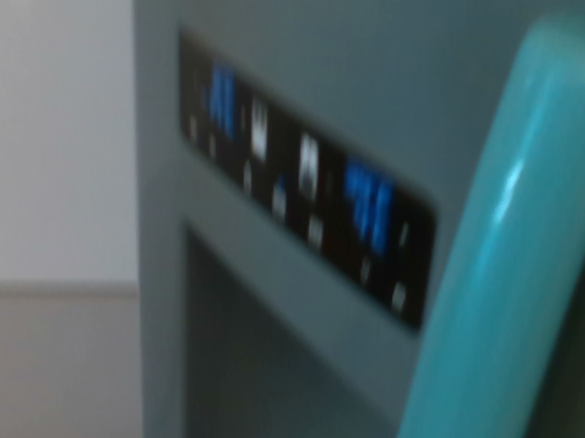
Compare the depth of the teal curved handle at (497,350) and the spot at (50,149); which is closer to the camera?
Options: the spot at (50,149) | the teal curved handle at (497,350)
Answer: the teal curved handle at (497,350)
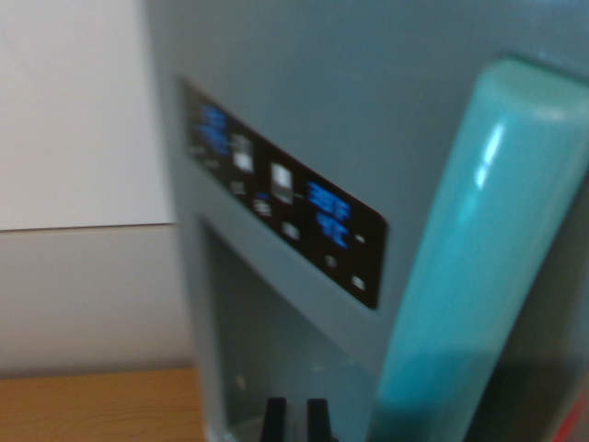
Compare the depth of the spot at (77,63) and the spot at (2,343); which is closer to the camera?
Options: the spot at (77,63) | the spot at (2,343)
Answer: the spot at (77,63)
